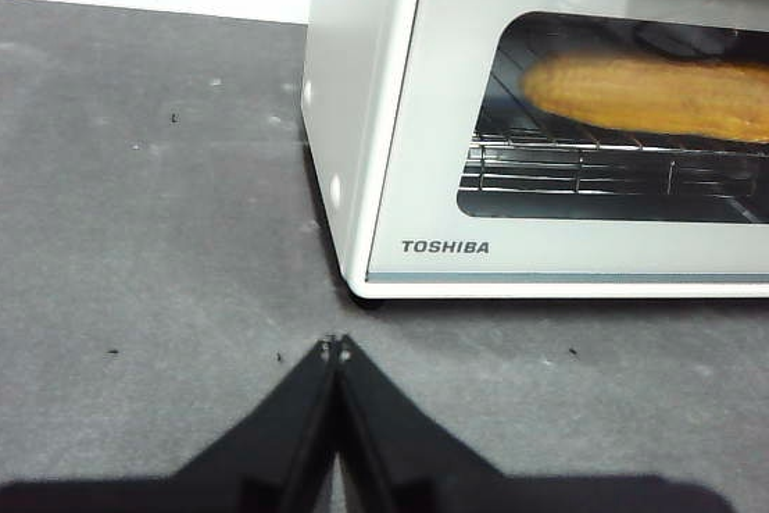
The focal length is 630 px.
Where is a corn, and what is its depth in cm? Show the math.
Location: (651, 95)
Endpoints: (643, 131), (648, 59)
Apparent size = sqrt((648 - 643)^2 + (131 - 59)^2) = 72 px
Real size: about 3.0 cm
Distance from the camera = focal length * real size / apparent size = 630 * 3.0 / 72 = 26.2 cm
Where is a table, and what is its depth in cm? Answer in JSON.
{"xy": [88, 213], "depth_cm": 35.9}
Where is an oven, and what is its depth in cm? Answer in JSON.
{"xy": [394, 74], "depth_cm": 22.8}
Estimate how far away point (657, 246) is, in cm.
29.8
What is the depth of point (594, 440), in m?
0.27
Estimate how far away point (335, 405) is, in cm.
10.9
